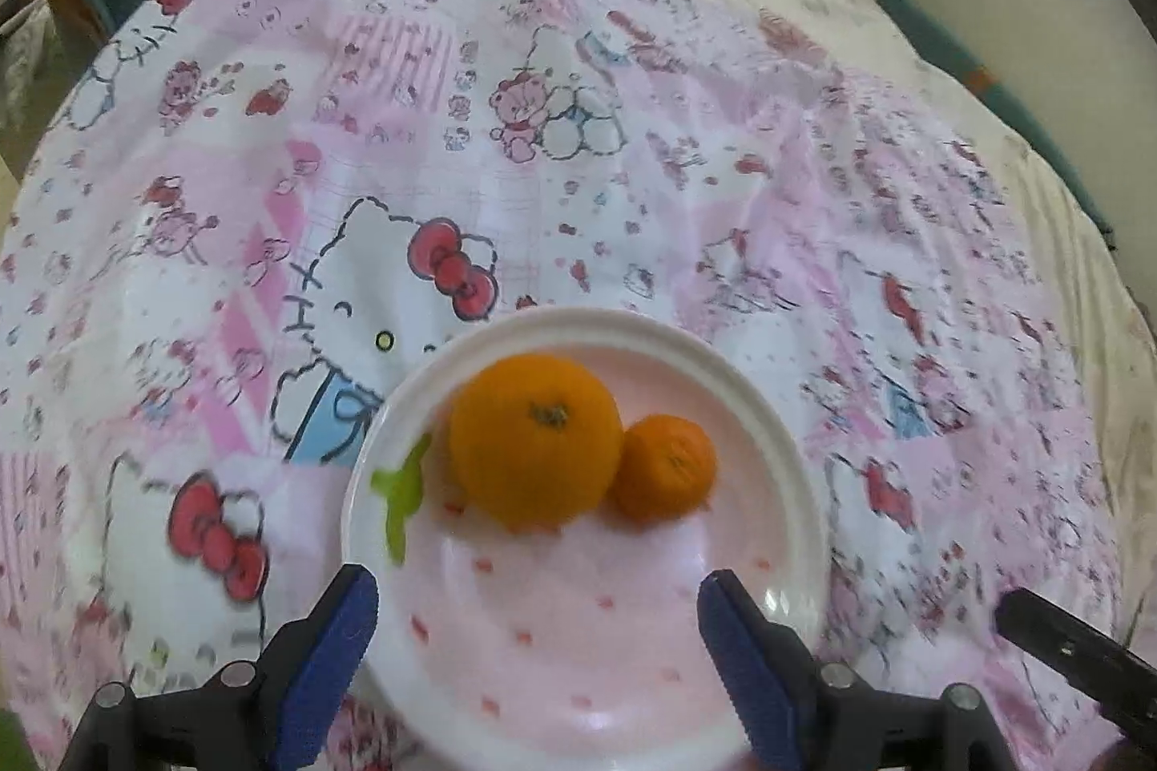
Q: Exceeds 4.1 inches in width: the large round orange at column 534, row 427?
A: no
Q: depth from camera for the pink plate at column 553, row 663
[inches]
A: 7.1 inches, roughly.
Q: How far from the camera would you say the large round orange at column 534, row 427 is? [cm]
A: Its depth is about 15.7 centimeters.
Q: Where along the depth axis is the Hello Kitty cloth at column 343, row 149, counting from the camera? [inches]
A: About 8.5 inches.
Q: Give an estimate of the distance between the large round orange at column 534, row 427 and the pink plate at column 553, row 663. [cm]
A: 9.4 centimeters
